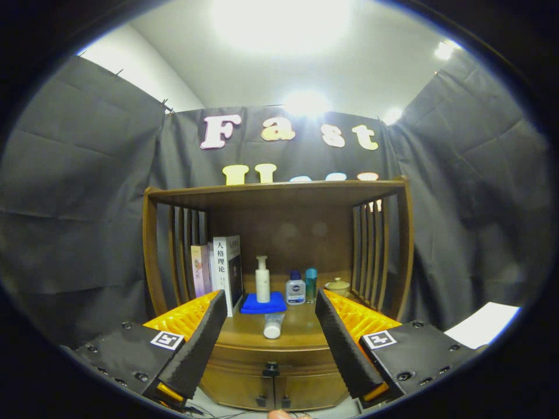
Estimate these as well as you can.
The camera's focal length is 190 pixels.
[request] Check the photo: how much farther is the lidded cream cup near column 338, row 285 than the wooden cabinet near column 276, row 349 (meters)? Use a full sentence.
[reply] Along the optical axis, the lidded cream cup near column 338, row 285 is offset behind the wooden cabinet near column 276, row 349 by 0.259 metres.
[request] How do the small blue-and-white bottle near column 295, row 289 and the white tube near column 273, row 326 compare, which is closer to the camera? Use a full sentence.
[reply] The small blue-and-white bottle near column 295, row 289 and the white tube near column 273, row 326 differ in depth, and the closer of them is the white tube.
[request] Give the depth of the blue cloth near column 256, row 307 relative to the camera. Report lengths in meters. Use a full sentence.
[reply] The distance from the camera to the blue cloth near column 256, row 307 comes out to 0.486 metres.
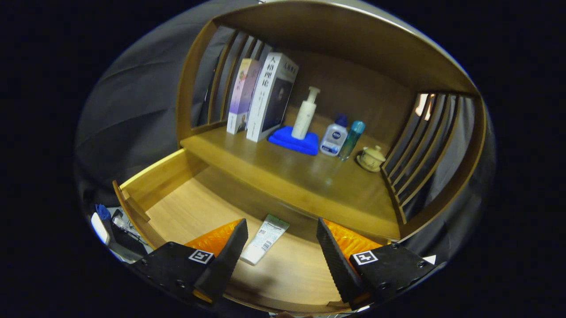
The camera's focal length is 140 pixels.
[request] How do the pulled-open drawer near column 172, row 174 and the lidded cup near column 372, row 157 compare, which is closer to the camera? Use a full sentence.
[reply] The pulled-open drawer near column 172, row 174 and the lidded cup near column 372, row 157 differ in depth, and the closer of them is the pulled-open drawer.
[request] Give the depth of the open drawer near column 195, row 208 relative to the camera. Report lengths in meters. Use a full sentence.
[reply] The distance from the camera to the open drawer near column 195, row 208 comes out to 0.256 metres.
